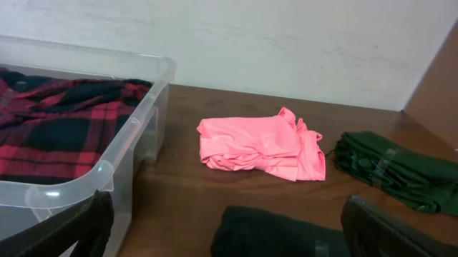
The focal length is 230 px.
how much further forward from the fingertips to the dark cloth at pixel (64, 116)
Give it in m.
0.150 m
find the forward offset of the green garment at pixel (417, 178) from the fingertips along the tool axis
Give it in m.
0.198 m
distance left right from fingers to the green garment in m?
right 0.270 m
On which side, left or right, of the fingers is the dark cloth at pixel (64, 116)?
left
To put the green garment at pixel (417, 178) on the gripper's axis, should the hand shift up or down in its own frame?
down
